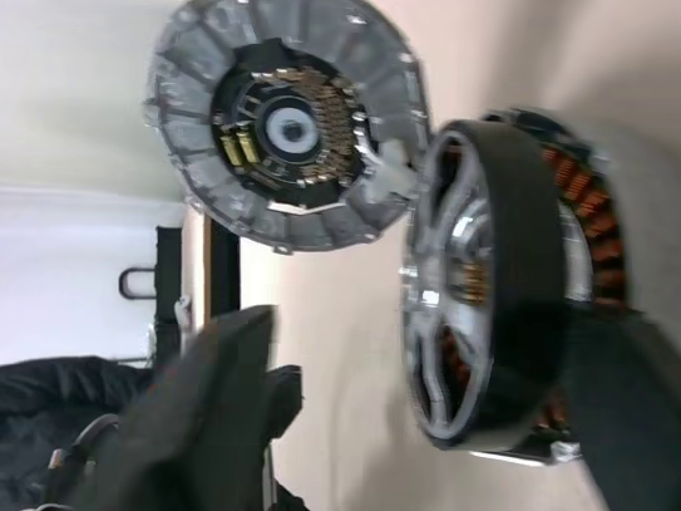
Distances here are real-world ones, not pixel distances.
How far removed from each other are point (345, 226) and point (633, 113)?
0.312ft

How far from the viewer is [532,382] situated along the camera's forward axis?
0.092m

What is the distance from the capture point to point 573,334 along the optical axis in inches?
3.46

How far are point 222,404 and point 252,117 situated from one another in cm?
10.6

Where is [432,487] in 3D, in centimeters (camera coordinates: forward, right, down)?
(20.9, 4.0, 10.1)

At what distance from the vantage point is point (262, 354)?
3.96 inches

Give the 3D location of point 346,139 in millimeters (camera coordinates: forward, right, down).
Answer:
(156, 2, -37)

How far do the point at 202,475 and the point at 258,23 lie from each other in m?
0.116

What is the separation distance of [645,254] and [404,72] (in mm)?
78

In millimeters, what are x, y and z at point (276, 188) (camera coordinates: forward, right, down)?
(172, -22, -23)

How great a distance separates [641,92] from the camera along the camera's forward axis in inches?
4.84

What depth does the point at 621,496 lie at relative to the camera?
7.7 cm

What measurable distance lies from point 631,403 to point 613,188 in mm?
48

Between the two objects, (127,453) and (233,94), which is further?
(233,94)

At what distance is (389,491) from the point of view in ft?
0.803

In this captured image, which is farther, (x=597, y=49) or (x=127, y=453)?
(x=597, y=49)

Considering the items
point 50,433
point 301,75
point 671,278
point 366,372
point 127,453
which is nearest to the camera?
point 127,453

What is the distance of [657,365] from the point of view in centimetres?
7.3

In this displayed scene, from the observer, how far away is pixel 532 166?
9.4cm

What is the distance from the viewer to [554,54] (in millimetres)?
149

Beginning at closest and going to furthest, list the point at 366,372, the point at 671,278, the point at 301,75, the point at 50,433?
the point at 671,278 < the point at 301,75 < the point at 366,372 < the point at 50,433

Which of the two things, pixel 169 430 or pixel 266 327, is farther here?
pixel 266 327
